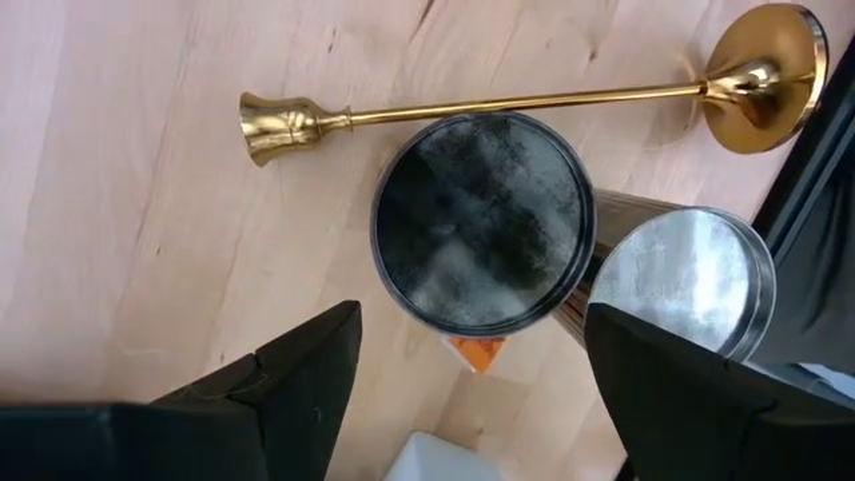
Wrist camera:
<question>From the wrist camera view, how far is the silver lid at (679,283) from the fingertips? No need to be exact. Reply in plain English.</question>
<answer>That's about 11 centimetres.</answer>
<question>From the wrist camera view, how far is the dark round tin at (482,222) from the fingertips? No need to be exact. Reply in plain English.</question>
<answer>That's about 5 centimetres.</answer>
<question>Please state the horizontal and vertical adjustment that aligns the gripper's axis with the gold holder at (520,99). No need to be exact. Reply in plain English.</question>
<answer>Shift 3 centimetres right and 5 centimetres up.</answer>
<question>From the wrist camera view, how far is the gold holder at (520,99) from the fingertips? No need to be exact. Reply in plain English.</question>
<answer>That's about 13 centimetres.</answer>
